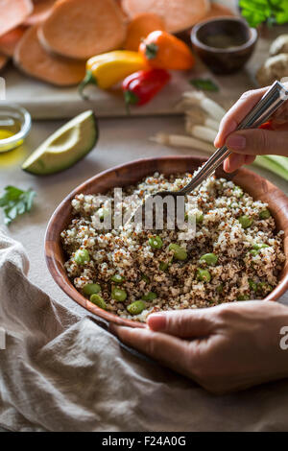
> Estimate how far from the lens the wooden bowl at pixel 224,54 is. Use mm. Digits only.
964
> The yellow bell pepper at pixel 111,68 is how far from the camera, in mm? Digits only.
971
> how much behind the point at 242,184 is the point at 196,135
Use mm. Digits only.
147
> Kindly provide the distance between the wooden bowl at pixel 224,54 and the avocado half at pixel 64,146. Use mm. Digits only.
238
